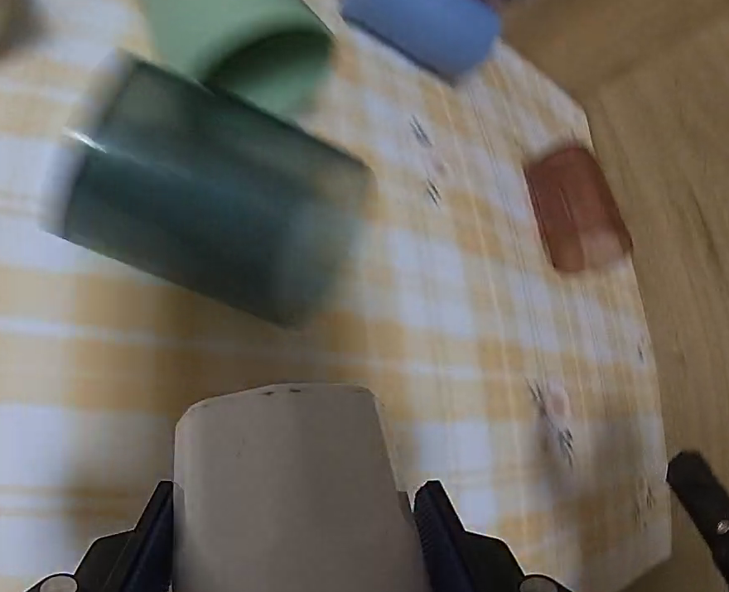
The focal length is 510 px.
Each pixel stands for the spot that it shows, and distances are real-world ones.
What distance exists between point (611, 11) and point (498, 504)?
1.845 ft

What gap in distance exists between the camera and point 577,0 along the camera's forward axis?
51.4cm

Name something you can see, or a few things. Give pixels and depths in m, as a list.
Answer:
- white cup (292, 554): 0.078 m

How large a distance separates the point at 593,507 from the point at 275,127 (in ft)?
1.10

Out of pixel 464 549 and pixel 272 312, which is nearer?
pixel 464 549

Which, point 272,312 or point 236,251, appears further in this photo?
point 272,312

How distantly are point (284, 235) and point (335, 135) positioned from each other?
14.4cm

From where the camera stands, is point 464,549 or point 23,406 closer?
point 464,549

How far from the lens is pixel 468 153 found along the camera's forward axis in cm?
36.6

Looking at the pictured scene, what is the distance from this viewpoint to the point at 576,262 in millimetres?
389

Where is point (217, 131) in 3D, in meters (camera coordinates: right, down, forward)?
(-0.042, -0.049, 0.141)

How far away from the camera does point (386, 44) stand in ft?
1.17

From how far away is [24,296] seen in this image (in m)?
0.14

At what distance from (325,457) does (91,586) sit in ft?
0.16

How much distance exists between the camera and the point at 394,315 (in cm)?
25.4

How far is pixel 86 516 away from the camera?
0.438 ft

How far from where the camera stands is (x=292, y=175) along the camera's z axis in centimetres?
15.1

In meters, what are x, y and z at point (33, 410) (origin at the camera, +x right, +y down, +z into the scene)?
(-0.105, 0.034, 0.135)
